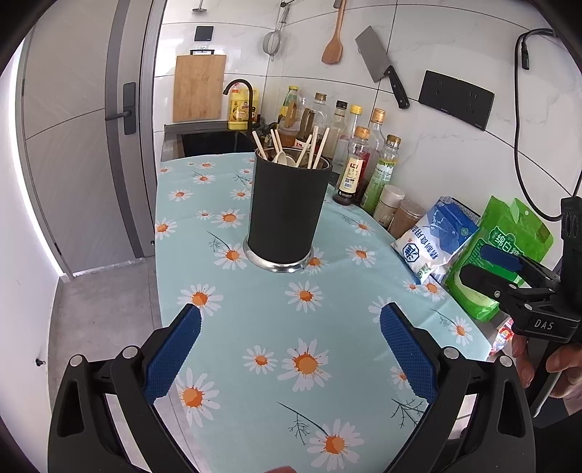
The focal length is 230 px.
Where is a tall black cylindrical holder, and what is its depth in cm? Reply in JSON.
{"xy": [287, 194], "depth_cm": 27.2}
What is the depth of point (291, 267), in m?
0.350
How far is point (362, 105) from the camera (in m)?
0.531
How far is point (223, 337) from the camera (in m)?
0.246
